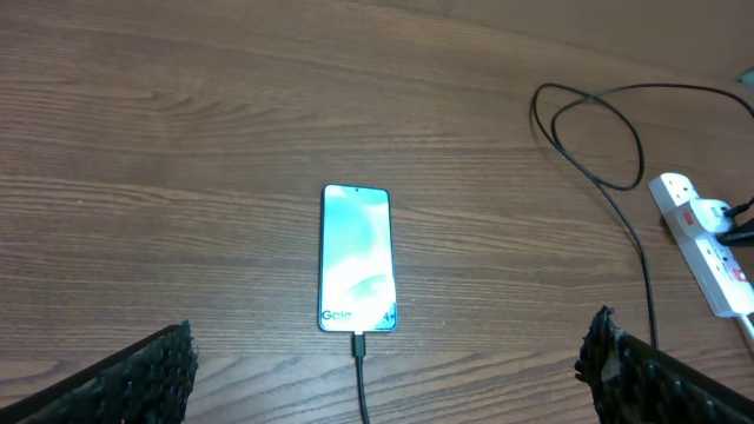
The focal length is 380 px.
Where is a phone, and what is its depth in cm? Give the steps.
Position in the image: (357, 256)
Opposite edges: (358, 187), (358, 331)
Span in pixels = 331 - 187 = 144 px
Real span: about 15.4 cm
Depth = focal length * real span / span in pixels = 380 * 15.4 / 144 = 40.6 cm
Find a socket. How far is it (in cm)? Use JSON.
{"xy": [707, 254], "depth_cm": 50.2}
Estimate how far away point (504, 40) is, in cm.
65.1
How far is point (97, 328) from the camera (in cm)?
31.1
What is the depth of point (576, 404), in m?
0.387
